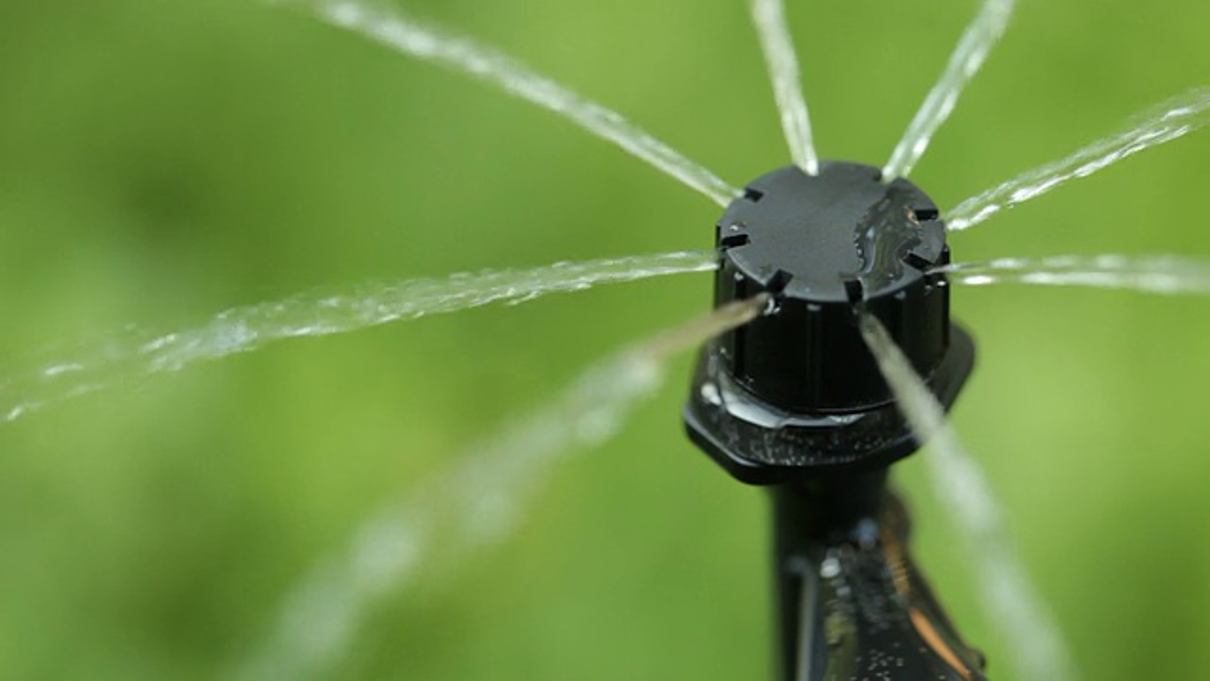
Seen from the camera, the spot at pixel (715, 384) lies at a depth of 16 cm.
The segment joining the spot at pixel (728, 430) and the black plastic housing seen at (813, 326) has a length of 1 cm.
The z-distance from the camera to the spot at pixel (857, 331) is 15 cm.
